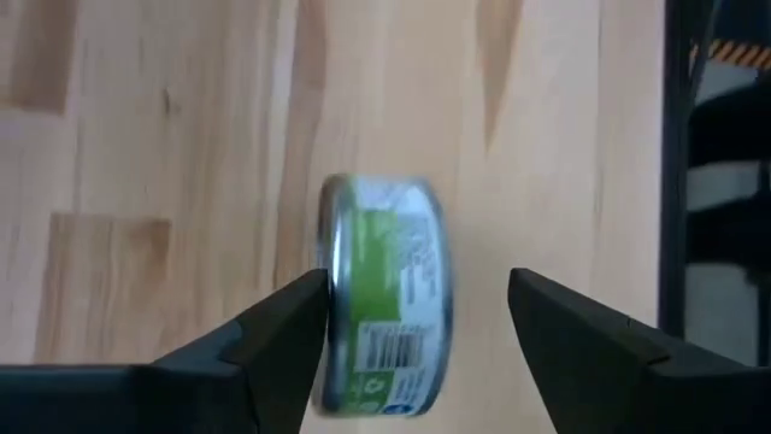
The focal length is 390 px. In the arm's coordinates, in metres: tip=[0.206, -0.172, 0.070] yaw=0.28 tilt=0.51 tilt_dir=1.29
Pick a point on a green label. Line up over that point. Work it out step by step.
Green label: pixel (388, 306)
Spot straight below the gripper: (423, 288)
Gap right in the picture: about -0.012 m
Gap up in the picture: about -0.003 m
Picture right, in the arm's axes = (cos(yaw), sin(yaw)) = (cos(0.28), sin(0.28)) = (0.961, 0.276)
Picture up, in the arm's axes = (-sin(yaw), cos(yaw)) = (-0.276, 0.961)
Move = gap right * picture right + gap up * picture up = -0.012 * (0.961, 0.276) + (-0.003) * (-0.276, 0.961) = (-0.011, -0.006) m
Target = tip + move = (0.206, -0.172) + (-0.011, -0.006) = (0.195, -0.178) m
Distance to move = sqrt((-0.011)^2 + (-0.006)^2) = 0.013 m
Lined up before the move (within 0.02 m)? 0.013 < 0.02, so yes
